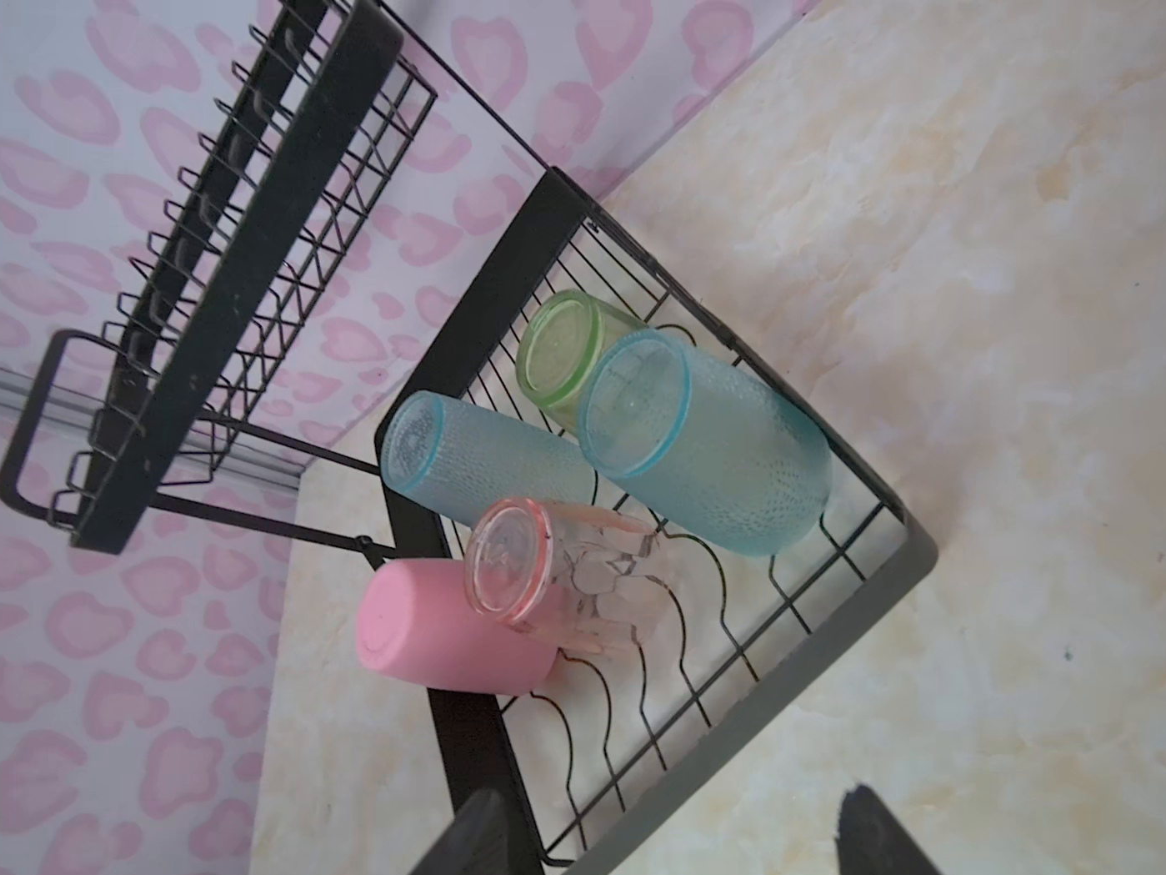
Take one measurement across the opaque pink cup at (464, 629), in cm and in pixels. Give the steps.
True size ≈ 11.9 cm
Edges: (361, 602), (556, 653)
Size in the image = sqrt((556 - 361)^2 + (653 - 602)^2) = 202 px
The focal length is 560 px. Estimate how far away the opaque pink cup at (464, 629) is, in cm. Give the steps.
Distance from the camera = focal length * true size / size in the image = 560 * 11.9 / 202 = 33.0 cm
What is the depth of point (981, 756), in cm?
24.0
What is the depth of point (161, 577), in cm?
70.1
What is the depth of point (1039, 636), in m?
0.24
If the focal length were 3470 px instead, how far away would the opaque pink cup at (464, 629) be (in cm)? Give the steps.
Distance from the camera = focal length * true size / size in the image = 3470 * 11.9 / 202 = 204.4 cm
